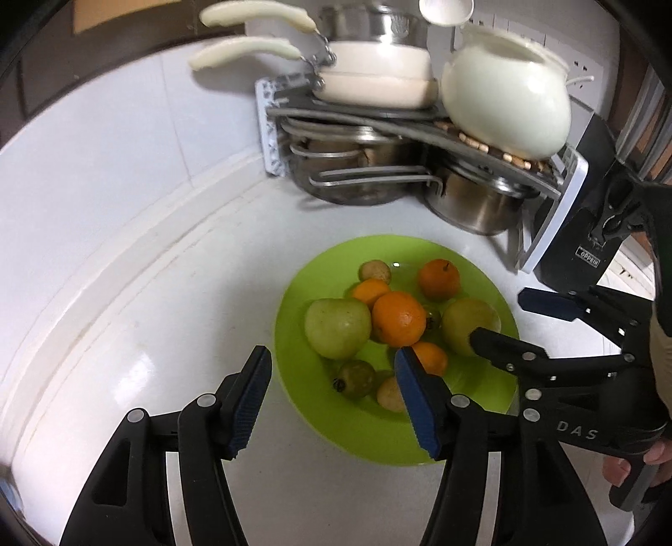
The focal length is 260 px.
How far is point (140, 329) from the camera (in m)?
0.22
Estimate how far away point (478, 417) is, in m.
0.06
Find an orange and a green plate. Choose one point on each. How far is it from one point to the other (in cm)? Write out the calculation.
Orange: pixel (397, 315), depth ~ 17.4 cm
Green plate: pixel (372, 433), depth ~ 15.6 cm
Gap across the image ~ 8.2 cm
Depth gap = 17.4 - 15.6 = 1.8 cm
Distance = sqrt(gap across the image**2 + depth gap**2) = sqrt(8.2**2 + 1.8**2) = 8.4 cm
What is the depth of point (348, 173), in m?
0.26
